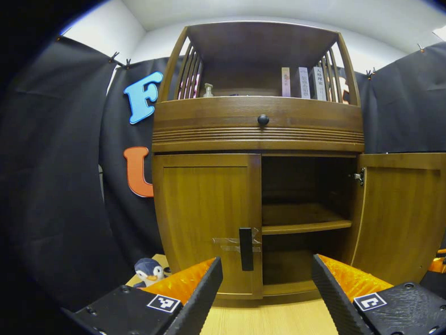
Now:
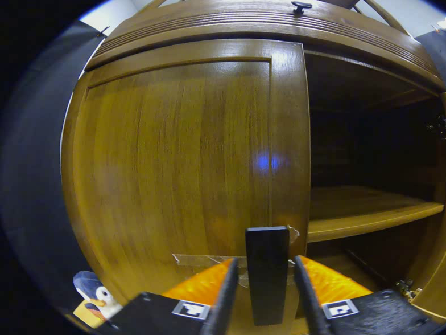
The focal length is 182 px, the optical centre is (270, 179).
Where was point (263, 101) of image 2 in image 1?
[244, 187]
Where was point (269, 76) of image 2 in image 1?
[247, 175]
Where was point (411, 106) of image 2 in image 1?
[347, 159]
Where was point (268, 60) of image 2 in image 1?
[246, 166]
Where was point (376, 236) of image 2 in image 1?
[326, 238]
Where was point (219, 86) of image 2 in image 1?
[227, 181]
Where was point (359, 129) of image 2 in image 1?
[321, 164]
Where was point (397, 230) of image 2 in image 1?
[335, 236]
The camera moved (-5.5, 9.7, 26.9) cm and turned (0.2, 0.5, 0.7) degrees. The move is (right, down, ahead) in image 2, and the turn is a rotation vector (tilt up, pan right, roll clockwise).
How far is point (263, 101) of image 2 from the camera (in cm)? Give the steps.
In image 1: (244, 187)
Lens distortion: too large to triangulate
Depth ~ 14.1 cm
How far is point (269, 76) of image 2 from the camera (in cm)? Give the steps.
In image 1: (247, 175)
Lens distortion: too large to triangulate
Depth ~ 14.0 cm
